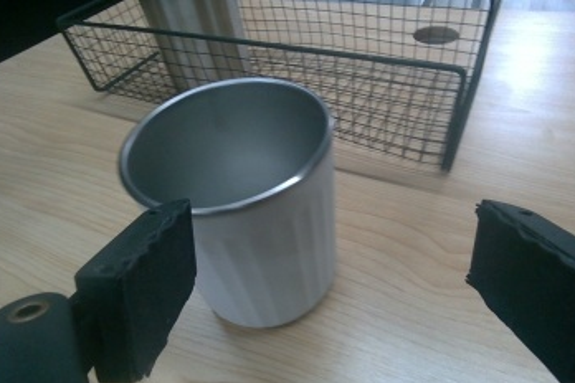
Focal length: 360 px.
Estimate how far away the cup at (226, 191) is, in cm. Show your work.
True size ≈ 12.0 cm
Endpoints: (225, 82), (229, 321)
Apparent size = √((229 − 225)² + (321 − 82)²) = 239 px
Depth = focal length × true size / apparent size = 360 × 12.0 / 239 = 18.1 cm
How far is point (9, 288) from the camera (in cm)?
23.0
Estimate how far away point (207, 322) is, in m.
0.198
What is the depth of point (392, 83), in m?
0.342
